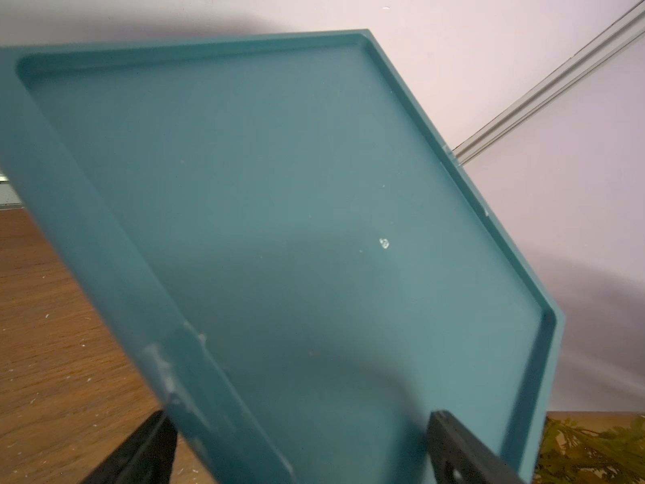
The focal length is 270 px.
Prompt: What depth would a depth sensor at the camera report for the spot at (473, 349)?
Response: Roughly 12.5 cm

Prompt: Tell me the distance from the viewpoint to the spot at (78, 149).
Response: Roughly 7.3 cm

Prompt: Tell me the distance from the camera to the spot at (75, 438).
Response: Roughly 19.5 cm

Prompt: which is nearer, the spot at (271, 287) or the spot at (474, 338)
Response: The spot at (271, 287)

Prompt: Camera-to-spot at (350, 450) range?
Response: Roughly 7.7 cm

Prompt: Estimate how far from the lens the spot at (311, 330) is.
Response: Roughly 8.7 cm

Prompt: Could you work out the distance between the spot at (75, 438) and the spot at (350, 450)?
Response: Roughly 24.8 cm

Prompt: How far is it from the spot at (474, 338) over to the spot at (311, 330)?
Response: Roughly 8.6 cm

